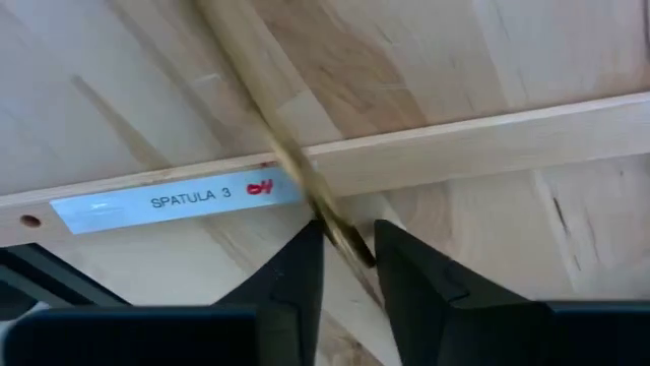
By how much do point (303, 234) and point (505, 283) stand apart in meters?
0.083

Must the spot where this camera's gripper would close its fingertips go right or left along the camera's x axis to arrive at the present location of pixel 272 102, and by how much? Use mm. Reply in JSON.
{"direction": "left", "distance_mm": 23}

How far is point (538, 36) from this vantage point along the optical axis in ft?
0.258

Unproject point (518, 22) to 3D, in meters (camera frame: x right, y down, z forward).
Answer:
(0.045, -0.037, 0.077)

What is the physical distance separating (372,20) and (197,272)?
98 mm

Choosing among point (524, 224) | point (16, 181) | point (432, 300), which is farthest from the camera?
point (524, 224)

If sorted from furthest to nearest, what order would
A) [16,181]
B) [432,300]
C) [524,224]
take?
1. [524,224]
2. [16,181]
3. [432,300]

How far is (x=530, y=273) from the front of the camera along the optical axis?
0.400 feet

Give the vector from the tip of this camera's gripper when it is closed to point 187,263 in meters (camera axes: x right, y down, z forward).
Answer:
(-0.058, 0.010, 0.006)

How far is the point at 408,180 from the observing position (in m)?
0.093

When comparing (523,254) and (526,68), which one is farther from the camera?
(523,254)

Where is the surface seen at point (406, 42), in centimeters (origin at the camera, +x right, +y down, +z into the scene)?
(1.9, -3.2, 7.6)

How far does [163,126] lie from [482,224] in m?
0.099

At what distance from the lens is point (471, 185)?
0.326 feet

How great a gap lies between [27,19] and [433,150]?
0.094m

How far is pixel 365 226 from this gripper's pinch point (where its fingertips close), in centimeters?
0.6

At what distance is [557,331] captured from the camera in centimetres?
3.7

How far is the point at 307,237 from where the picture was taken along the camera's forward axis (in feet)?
0.298

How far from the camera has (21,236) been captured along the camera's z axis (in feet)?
0.319

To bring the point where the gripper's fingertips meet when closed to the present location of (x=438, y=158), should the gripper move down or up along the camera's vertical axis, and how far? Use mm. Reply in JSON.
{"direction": "up", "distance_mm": 25}

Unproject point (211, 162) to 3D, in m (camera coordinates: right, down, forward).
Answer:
(-0.030, -0.005, 0.088)

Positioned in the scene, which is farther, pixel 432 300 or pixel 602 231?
pixel 602 231

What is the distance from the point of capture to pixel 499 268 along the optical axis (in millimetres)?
119

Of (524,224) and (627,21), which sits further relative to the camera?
(524,224)

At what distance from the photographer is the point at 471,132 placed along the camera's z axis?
88mm

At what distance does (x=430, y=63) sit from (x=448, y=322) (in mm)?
57

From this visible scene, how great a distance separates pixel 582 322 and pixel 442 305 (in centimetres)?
2.8
